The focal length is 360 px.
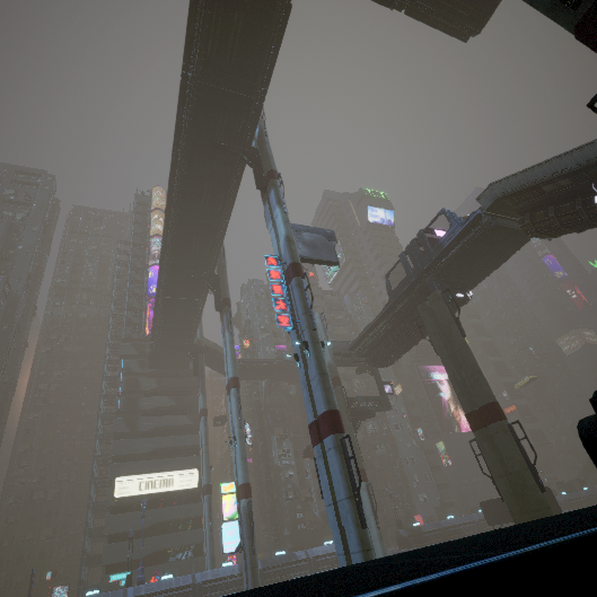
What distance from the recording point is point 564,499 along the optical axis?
55.3 meters

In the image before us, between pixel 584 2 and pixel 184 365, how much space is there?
180ft

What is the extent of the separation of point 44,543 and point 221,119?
71.3m

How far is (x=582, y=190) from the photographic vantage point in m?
19.4

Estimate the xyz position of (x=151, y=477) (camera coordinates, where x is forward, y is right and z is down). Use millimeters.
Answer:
(45293, -19046, 23286)

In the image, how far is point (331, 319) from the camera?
7690 centimetres

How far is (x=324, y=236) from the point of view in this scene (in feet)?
86.7

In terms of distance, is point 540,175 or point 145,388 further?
point 145,388

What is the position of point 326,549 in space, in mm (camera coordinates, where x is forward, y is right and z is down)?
(38923, 3088, 27790)

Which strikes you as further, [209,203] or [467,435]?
[467,435]

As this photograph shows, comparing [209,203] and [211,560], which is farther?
[211,560]

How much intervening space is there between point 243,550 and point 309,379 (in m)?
17.1

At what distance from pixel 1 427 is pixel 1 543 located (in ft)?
75.0

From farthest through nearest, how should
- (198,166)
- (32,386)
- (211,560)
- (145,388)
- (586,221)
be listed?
1. (32,386)
2. (145,388)
3. (211,560)
4. (198,166)
5. (586,221)

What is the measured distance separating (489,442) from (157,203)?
75452 mm

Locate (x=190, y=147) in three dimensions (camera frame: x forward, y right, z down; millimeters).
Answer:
(28156, -8394, -11609)

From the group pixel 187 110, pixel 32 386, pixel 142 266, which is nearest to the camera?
pixel 187 110

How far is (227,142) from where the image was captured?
2814cm

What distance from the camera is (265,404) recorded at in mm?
58875

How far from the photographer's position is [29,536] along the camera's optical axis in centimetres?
5773

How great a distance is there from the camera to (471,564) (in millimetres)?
1001

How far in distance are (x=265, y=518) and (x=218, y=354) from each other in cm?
2522

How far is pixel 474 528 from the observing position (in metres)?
46.8
